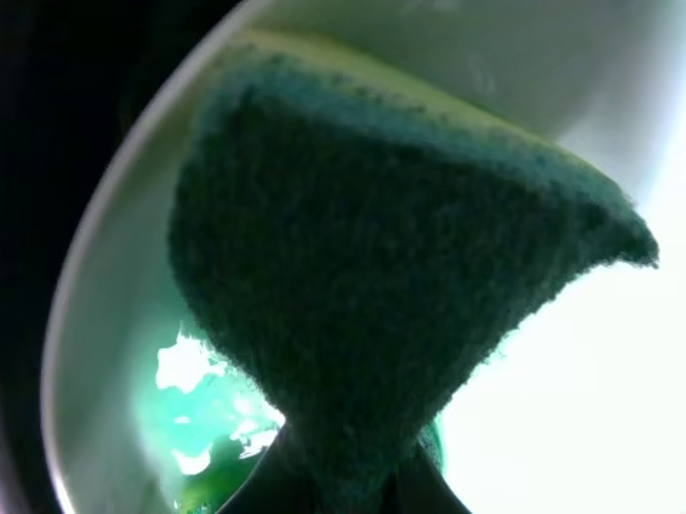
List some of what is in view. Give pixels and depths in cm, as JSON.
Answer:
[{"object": "green sponge", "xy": [385, 271], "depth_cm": 6.5}]

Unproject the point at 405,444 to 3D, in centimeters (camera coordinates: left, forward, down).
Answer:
(-0.9, 7.0, 2.8)

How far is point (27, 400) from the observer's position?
99 mm

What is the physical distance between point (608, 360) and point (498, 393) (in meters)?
0.027

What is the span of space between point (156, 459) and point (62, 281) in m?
0.050

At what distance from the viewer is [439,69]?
83 mm

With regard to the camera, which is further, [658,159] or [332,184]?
[658,159]

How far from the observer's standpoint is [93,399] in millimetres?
101

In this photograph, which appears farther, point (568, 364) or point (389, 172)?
point (568, 364)

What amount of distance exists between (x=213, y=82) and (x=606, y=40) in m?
0.069

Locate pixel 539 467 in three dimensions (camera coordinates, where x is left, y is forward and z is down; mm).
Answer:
(-55, 128, 59)

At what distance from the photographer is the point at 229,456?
0.350 ft

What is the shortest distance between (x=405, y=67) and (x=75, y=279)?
73mm

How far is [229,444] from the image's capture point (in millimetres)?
105

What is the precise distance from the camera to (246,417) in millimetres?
102

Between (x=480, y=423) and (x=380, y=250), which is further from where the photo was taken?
(x=480, y=423)

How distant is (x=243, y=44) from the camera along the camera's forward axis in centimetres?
7.3

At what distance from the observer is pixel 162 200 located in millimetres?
82
